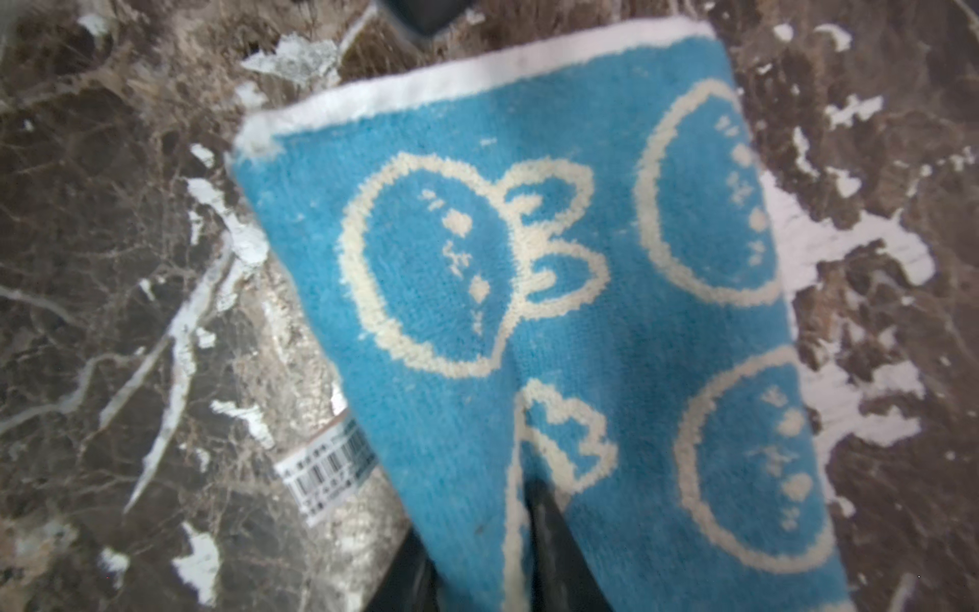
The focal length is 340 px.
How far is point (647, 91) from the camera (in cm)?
9.1
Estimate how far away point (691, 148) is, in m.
0.091
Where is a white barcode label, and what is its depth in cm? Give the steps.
Pixel: (328, 472)
Opposite edges: (308, 441), (350, 494)
Size in pixels = √((350 − 308)² + (494 − 441)²) = 68 px
True size ≈ 1.9 cm
Depth = focal length × true size ÷ size in pixels = 340 × 1.9 ÷ 68 = 9.5 cm
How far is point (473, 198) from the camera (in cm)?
8.8
